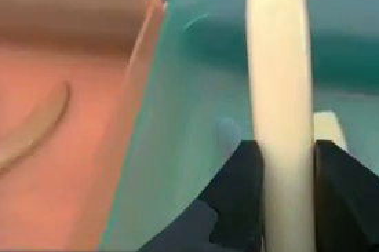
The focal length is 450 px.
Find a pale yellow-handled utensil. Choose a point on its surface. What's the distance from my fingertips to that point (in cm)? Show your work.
Where the fingertips would meet: at (282, 163), depth: about 10.9 cm
Pale yellow-handled utensil: at (280, 84), depth: about 9.9 cm
Ahead = object depth - fingertip depth = 9.9 - 10.9 = -1.0 cm
Right of the fingertips: about -0.1 cm
Down from the fingertips: about -1.9 cm
Total distance = sqrt(ahead^2 + right^2 + down^2) = sqrt((-1.0)^2 + (-0.1)^2 + (-1.9)^2) = 2.1 cm
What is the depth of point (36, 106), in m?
0.25
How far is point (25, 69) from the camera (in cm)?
25.9
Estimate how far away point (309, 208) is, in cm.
9.3
